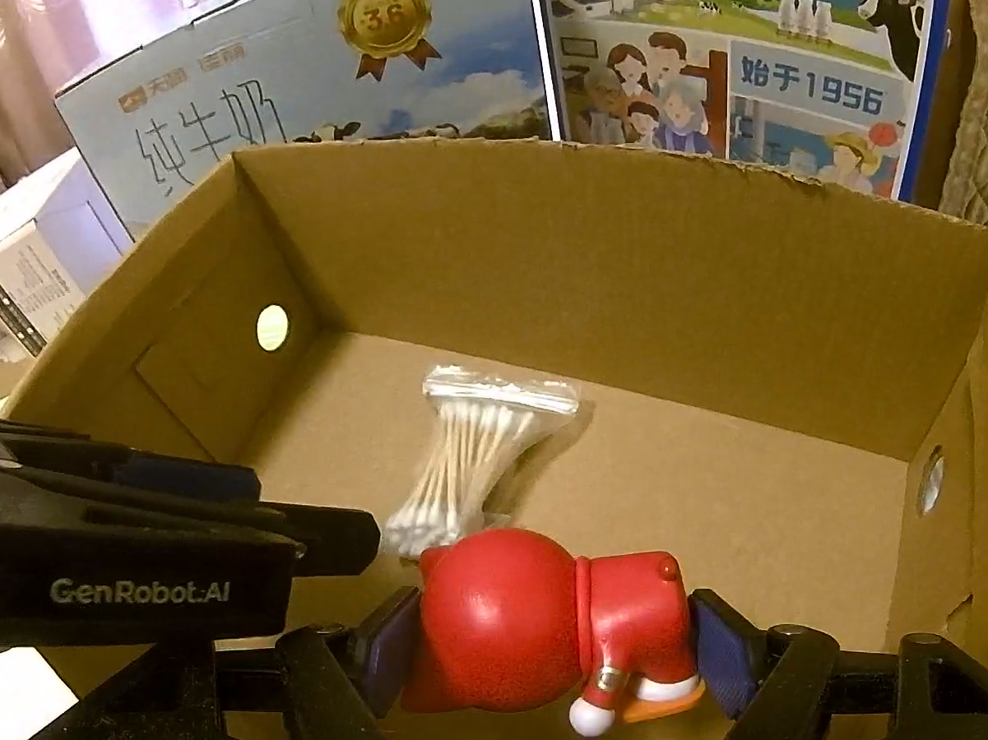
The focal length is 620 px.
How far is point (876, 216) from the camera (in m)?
0.163
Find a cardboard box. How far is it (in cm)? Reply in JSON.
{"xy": [779, 349], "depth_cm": 22.9}
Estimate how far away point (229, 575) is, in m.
0.092
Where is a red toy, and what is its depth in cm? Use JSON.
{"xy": [518, 621], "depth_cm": 11.8}
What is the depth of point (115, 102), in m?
0.232
